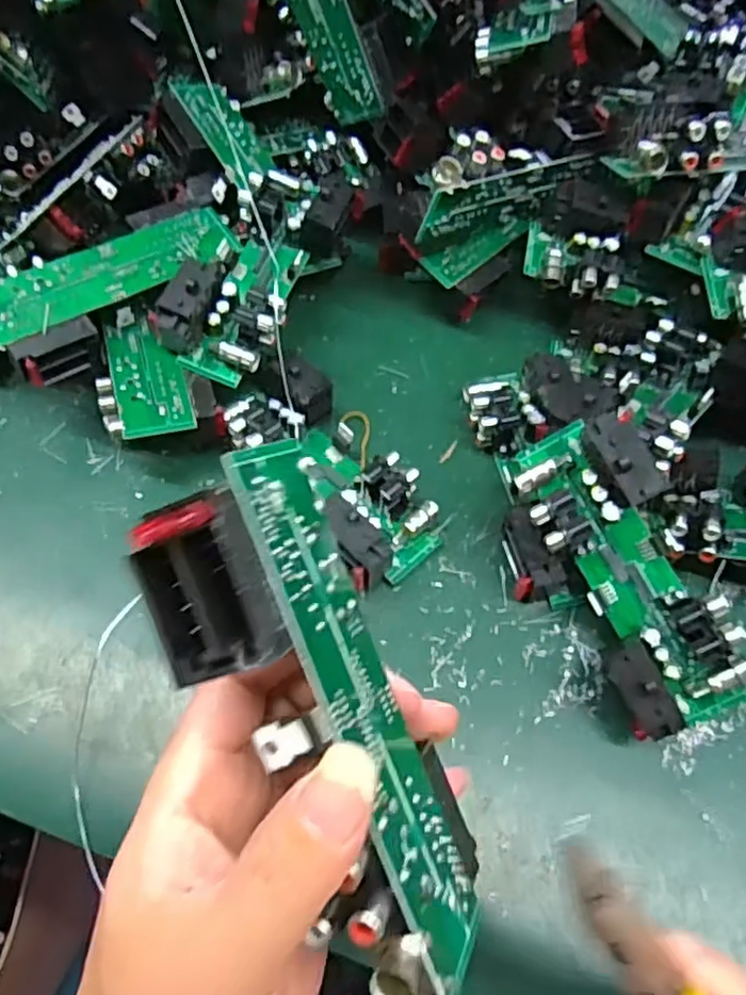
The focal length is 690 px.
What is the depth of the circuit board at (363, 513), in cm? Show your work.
Endpoints: (337, 423), (412, 573)
Physical size ~ 8.7 cm
Apparent size = sqrt((412 - 337)**2 + (573 - 423)**2) = 168 px
Depth = focal length * physical size / apparent size = 690 * 8.7 / 168 = 35.7 cm
